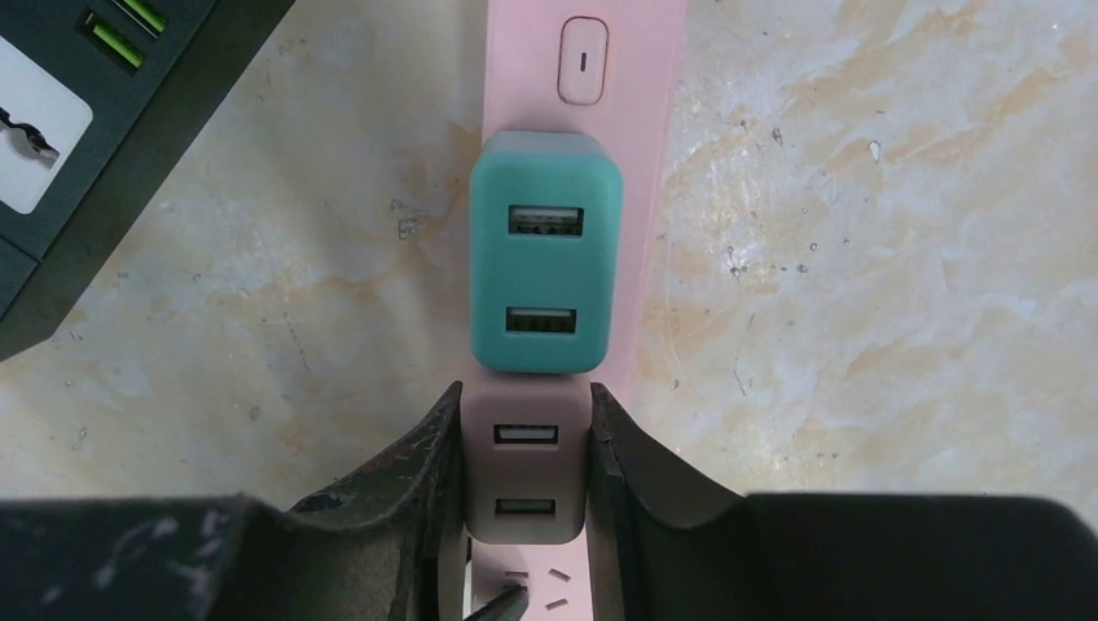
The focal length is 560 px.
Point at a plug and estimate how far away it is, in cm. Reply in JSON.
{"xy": [547, 177], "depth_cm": 9.0}
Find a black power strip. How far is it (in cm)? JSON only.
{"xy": [119, 67], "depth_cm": 12.1}
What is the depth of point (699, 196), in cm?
16.6
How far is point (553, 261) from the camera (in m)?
0.095
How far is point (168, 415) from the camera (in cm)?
18.8
